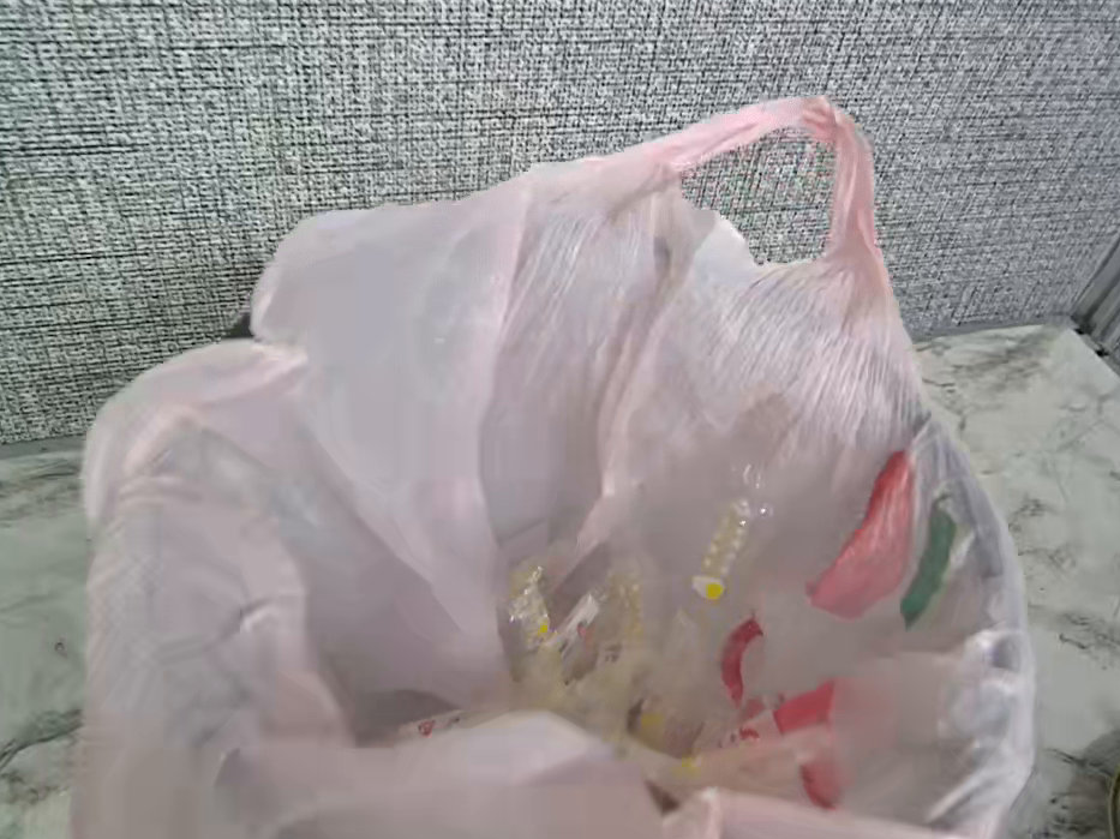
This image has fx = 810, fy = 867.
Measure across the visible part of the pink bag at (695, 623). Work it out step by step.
Physical size ≈ 22.0 cm
Opposite edges: (89, 620), (1023, 626)
Apparent size = sqrt((1023 - 89)^2 + (626 - 620)^2) = 934 px
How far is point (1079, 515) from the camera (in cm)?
59.1
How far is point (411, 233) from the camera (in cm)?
25.8
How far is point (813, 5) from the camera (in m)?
0.515
